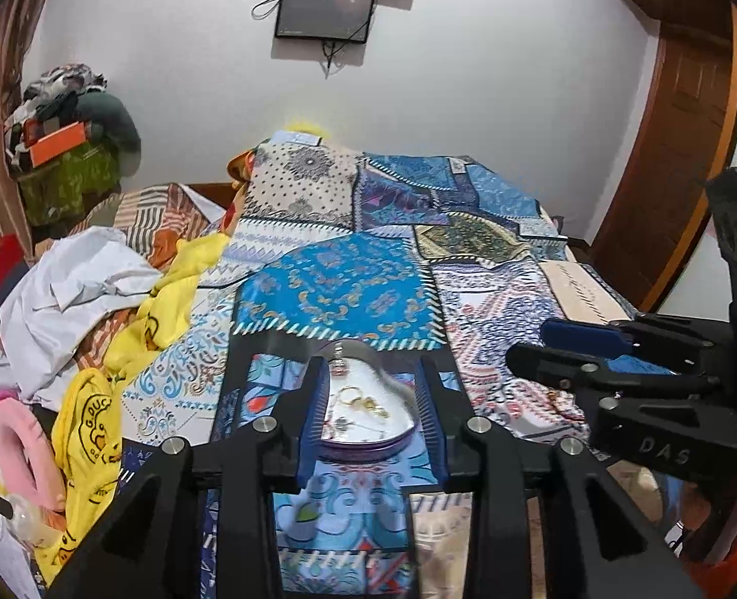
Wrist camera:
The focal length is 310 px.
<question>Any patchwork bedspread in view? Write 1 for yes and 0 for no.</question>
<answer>1</answer>
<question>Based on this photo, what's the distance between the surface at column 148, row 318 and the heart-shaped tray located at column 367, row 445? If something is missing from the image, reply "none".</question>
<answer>34 cm</answer>
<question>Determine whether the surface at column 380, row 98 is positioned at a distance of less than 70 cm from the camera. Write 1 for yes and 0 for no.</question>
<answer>0</answer>
